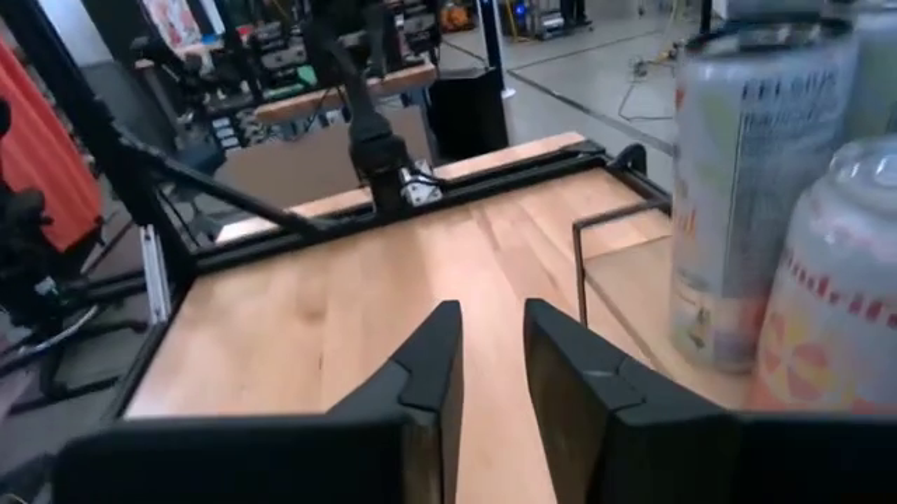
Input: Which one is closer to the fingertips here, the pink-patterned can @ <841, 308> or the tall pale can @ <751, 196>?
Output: pink-patterned can
